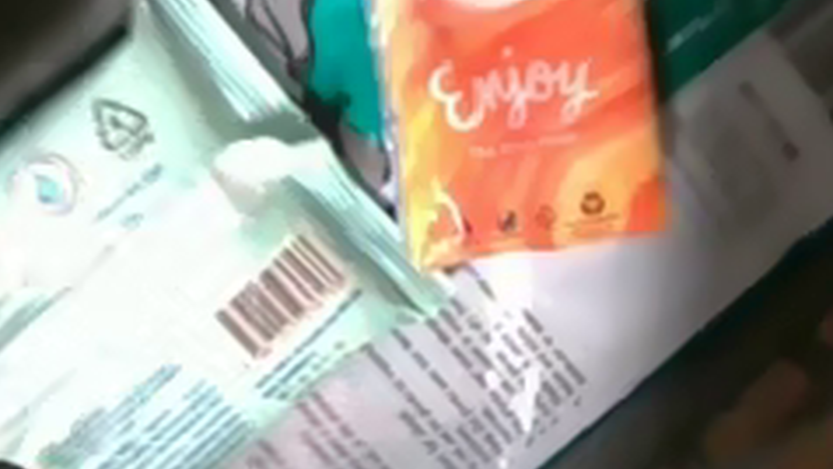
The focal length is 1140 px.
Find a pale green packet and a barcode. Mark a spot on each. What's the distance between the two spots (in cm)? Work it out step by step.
Pale green packet: at (152, 267), depth ~ 21.8 cm
Barcode: at (302, 278), depth ~ 22.5 cm
Offset across the image ~ 2.8 cm
Depth offset = 22.5 - 21.8 = 0.7 cm
Total distance = sqrt(offset across the image**2 + depth offset**2) = sqrt(2.8**2 + 0.7**2) = 2.9 cm
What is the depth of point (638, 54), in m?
0.220
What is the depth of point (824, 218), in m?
0.264
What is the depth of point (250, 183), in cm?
22.4
